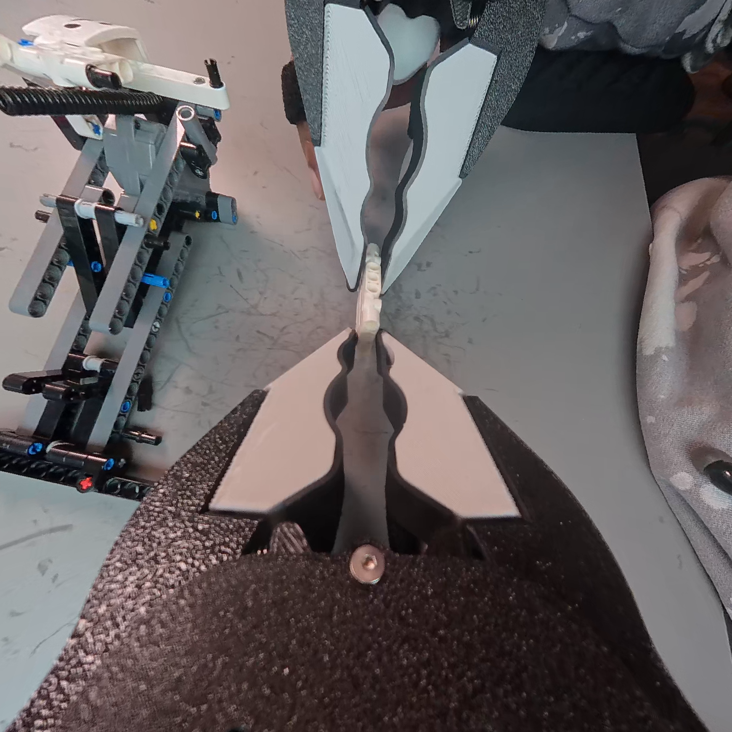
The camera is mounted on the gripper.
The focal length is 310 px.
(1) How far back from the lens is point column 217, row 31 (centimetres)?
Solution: It's about 24.3 cm away.
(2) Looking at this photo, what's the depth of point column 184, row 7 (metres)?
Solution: Looks like 0.250 m.
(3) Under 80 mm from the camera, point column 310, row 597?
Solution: yep
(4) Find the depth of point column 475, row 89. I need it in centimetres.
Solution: The depth is 12.0 cm.
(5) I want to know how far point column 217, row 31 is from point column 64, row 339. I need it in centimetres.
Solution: The distance is about 27.1 cm.
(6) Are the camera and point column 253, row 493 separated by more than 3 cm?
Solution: yep
